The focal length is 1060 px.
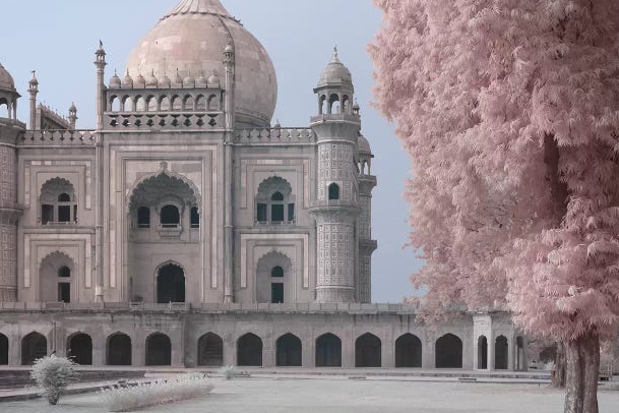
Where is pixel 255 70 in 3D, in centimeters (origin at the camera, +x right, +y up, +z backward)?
(-307, 773, -6024)

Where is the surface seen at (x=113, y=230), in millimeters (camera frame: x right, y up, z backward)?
(-10049, -1223, -54290)

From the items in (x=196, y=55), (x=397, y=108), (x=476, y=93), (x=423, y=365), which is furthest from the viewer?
(x=196, y=55)

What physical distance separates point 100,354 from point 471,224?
34.1 m

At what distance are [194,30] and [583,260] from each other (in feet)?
151

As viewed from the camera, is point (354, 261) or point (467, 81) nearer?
point (467, 81)

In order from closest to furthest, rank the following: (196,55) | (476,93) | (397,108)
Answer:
(476,93)
(397,108)
(196,55)

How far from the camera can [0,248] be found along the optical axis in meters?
54.3

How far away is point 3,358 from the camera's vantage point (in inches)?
2082

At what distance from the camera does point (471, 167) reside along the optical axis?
56.4 feet

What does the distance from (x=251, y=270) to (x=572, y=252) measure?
39.0m

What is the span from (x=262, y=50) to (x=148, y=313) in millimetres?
19202

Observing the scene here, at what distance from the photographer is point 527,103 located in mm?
16309

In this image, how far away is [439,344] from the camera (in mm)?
52392

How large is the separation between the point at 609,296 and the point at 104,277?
40544 millimetres

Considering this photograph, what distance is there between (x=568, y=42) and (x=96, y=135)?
42.4 meters

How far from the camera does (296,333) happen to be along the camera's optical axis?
5008 centimetres

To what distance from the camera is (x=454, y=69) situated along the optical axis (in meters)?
16.8

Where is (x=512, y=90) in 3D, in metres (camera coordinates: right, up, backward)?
(3.12, 1.79, -16.23)

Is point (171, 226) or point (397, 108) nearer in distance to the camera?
point (397, 108)

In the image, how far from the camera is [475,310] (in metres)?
45.5

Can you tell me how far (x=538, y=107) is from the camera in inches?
621

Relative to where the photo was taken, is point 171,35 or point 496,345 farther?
point 171,35
